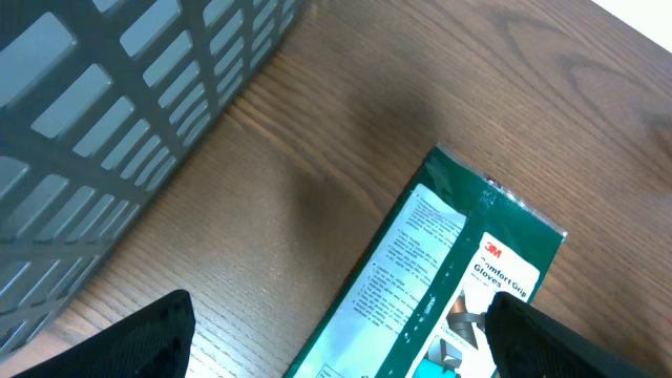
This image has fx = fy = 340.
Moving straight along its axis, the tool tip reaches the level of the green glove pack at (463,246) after 0.160 meters.
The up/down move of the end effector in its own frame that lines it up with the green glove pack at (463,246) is 0.093 meters down.
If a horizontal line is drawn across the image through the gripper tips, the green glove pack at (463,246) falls above it.
